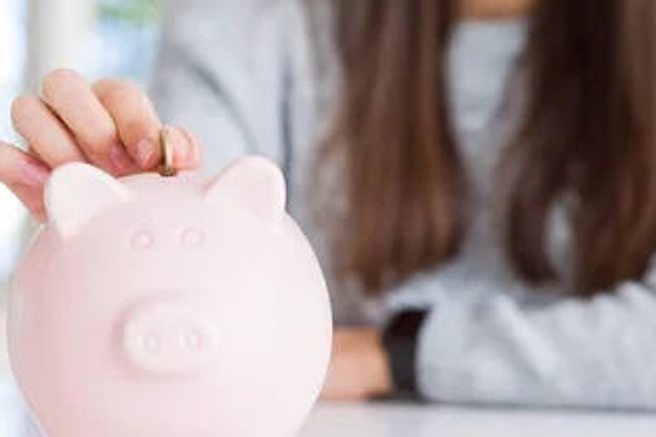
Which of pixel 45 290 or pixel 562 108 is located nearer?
pixel 45 290

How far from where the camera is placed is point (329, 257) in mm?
1381

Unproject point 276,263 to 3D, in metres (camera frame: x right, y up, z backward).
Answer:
(-0.02, -0.02, -0.60)

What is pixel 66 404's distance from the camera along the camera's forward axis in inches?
23.5

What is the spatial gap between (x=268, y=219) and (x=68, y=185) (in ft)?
0.26

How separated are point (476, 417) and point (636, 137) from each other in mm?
375

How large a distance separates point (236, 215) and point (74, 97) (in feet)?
0.49

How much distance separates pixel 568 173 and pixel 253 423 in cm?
76

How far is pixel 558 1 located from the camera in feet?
4.50

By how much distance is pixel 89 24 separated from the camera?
3.92 meters

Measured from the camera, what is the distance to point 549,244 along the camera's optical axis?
1329mm

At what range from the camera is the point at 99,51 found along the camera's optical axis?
3.93 meters

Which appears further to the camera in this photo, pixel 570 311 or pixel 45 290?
pixel 570 311

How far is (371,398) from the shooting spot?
1135mm

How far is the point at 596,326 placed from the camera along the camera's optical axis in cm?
111

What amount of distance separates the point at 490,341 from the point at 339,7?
446 mm

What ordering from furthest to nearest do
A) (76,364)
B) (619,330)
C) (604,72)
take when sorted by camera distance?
1. (604,72)
2. (619,330)
3. (76,364)

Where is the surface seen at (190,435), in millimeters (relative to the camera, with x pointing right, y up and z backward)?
(-54, -86, -596)

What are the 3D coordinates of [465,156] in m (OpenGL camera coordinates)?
(0.12, 0.06, -1.37)

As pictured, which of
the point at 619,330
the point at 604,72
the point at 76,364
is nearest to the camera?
the point at 76,364

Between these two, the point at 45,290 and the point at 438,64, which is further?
the point at 438,64

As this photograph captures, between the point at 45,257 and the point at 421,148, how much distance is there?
0.75 metres

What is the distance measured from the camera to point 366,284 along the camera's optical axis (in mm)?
1327
